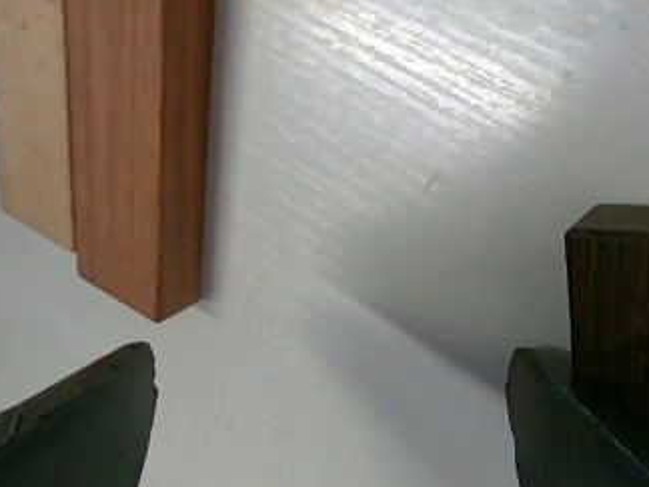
Operator: Length of the straight line joining the spot at x=489, y=97 and the spot at x=357, y=453? Answer in inches.
Robot: 3.6 inches
Operator: How far does the camera sit from the spot at x=489, y=97? Answer in inches.
Robot: 5.3 inches
Operator: For this image, is the spot at x=643, y=325 less than 6.4 inches away from the camera?
Robot: yes
Operator: Distance of the spot at x=473, y=75 from the lens? Answer in inches.
Robot: 5.3 inches
Operator: depth of the spot at x=317, y=47
Answer in inches.
Robot: 6.0 inches
